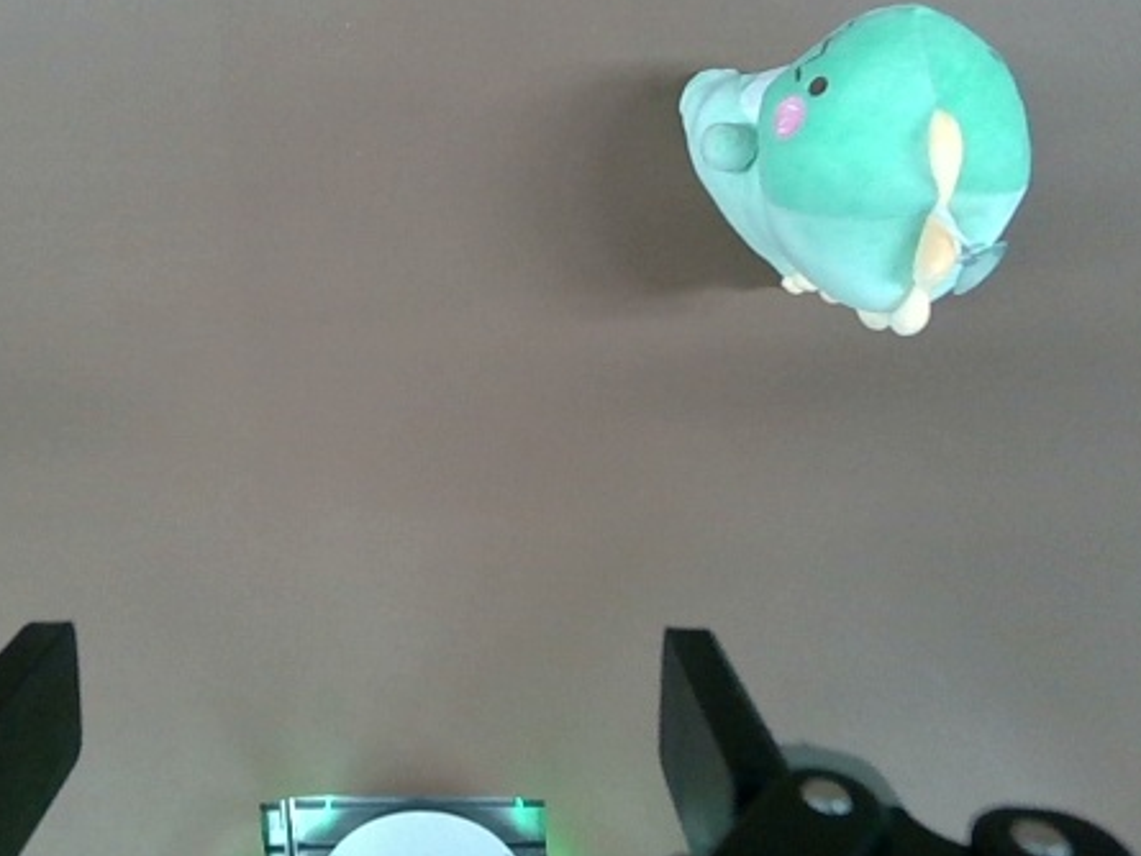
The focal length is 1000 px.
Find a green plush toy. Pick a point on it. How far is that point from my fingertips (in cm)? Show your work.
Where the fingertips would meet: pixel (379, 652), depth: about 16.4 cm
Green plush toy: pixel (867, 165), depth: about 38.2 cm
Forward = object depth - fingertip depth = 38.2 - 16.4 = 21.8 cm
Right of the fingertips: about 17.4 cm
Down from the fingertips: about -10.8 cm
Straight-line distance = sqrt(forward^2 + right^2 + down^2) = sqrt(21.8^2 + 17.4^2 + (-10.8)^2) = 29.9 cm
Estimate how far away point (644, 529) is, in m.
0.621
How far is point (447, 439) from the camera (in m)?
0.603
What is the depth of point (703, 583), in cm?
63.2
